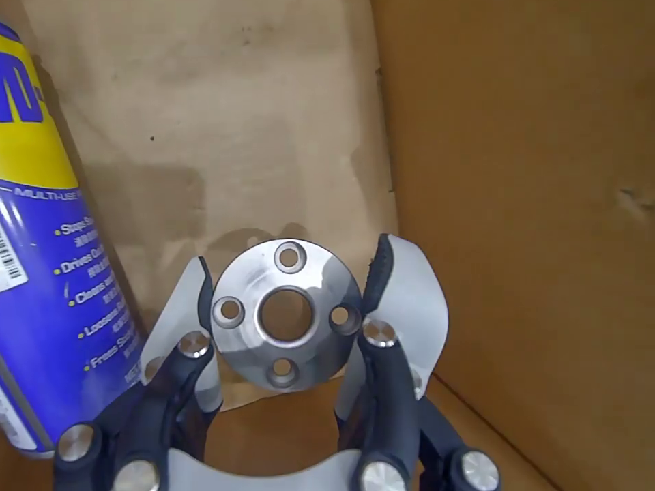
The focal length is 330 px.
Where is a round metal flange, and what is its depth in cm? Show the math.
Pixel: (304, 267)
Endpoints: (260, 386), (308, 241)
Apparent size = sqrt((308 - 260)^2 + (386 - 241)^2) = 153 px
True size: about 5.2 cm
Depth = focal length * true size / apparent size = 330 * 5.2 / 153 = 11.2 cm
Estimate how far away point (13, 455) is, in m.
0.137
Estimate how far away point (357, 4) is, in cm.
15.6
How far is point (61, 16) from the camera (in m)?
0.134
